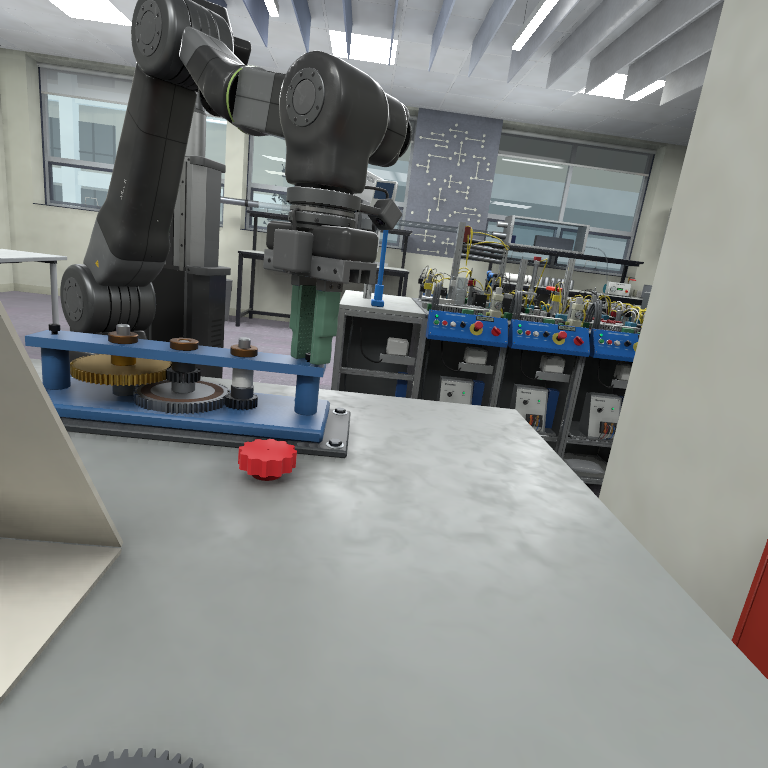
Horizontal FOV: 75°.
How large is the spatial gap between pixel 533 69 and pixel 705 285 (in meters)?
4.440

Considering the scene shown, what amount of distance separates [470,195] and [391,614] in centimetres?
675.4

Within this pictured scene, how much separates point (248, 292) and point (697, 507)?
20.784ft

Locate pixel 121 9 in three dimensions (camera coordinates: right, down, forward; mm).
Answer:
(-2273, -3243, 4351)

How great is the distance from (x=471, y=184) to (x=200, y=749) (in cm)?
686.9

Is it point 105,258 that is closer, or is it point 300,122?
point 300,122

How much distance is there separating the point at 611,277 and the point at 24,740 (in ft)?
24.613

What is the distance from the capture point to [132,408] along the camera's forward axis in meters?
0.481

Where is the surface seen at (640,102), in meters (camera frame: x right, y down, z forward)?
(2.575, -2.826, 5.043)

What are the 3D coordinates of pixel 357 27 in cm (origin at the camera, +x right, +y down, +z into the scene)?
(-21.8, -292.9, 412.8)

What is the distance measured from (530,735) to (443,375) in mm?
2535

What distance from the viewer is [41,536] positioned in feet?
0.978

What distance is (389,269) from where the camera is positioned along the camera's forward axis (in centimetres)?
585.2

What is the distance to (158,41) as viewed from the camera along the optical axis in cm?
62.3

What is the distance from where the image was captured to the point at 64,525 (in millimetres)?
288

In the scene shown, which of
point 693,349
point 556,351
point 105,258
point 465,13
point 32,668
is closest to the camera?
point 32,668

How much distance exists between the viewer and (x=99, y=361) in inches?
19.98

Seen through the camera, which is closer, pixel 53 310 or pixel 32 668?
pixel 32 668

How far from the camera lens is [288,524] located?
0.358m

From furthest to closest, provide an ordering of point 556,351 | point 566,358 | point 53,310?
1. point 53,310
2. point 566,358
3. point 556,351

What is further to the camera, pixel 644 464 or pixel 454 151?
pixel 454 151

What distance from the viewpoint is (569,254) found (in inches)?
246.67

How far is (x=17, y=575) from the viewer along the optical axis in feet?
0.893
